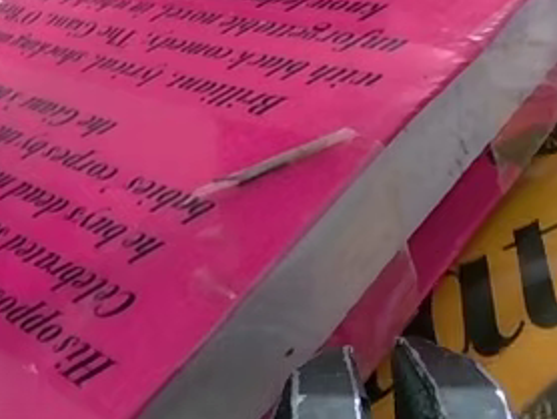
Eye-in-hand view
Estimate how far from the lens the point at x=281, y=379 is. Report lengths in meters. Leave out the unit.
0.10

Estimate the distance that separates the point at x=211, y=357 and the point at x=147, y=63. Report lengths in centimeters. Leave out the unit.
7

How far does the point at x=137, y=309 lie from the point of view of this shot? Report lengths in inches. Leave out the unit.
4

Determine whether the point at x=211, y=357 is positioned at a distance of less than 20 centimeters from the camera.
yes

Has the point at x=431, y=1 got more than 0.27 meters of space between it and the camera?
no

